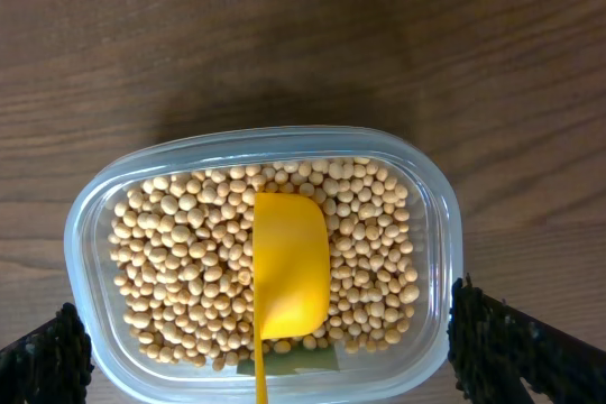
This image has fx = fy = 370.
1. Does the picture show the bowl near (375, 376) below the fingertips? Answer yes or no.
yes
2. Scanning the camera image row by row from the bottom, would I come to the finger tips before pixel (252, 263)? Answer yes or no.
yes
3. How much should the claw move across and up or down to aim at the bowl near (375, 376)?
53 mm right, 68 mm down
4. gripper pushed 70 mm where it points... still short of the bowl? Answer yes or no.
no
